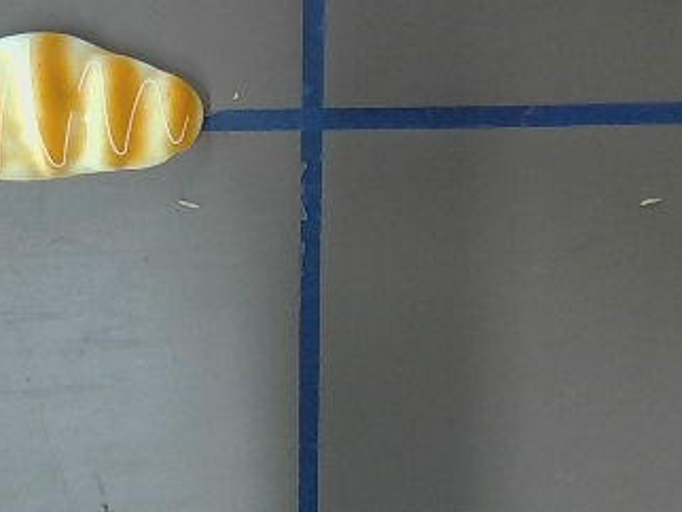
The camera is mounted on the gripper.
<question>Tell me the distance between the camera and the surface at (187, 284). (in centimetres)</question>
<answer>about 47.0 cm</answer>
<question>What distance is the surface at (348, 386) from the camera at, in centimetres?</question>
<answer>about 48.8 cm</answer>
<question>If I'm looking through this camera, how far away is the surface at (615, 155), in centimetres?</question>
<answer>about 48.2 cm</answer>
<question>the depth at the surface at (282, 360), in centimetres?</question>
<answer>about 48.2 cm</answer>
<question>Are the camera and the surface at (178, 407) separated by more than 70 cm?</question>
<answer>no</answer>
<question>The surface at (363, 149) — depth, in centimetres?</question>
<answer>about 46.9 cm</answer>
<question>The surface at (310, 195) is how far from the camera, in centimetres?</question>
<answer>about 47.0 cm</answer>
